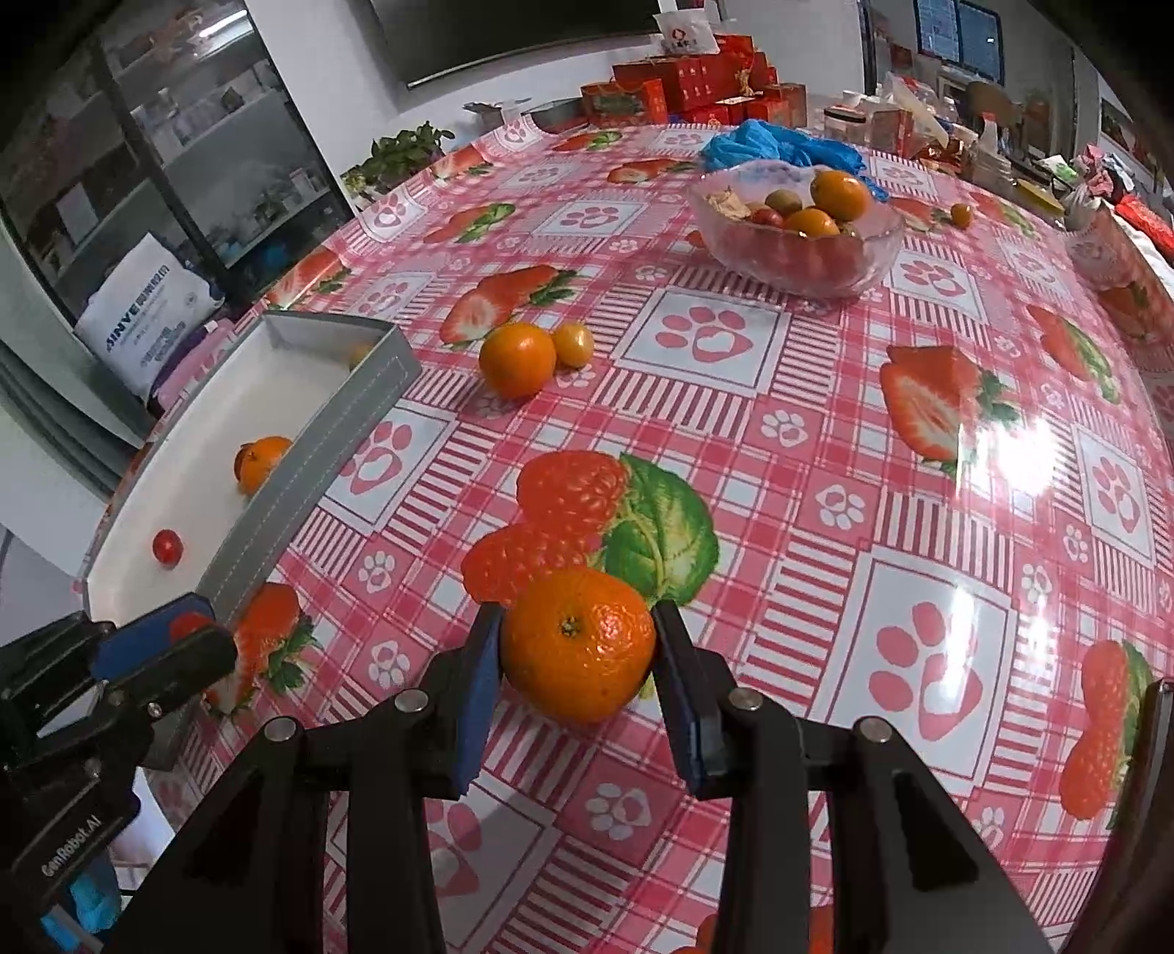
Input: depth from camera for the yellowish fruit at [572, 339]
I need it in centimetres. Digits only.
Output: 19.7
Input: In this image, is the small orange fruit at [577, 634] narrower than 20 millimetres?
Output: no
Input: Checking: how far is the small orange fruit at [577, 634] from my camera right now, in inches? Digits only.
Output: 3.7
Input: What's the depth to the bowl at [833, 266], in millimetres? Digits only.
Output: 165
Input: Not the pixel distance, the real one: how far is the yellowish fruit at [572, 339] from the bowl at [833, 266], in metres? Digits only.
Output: 0.132
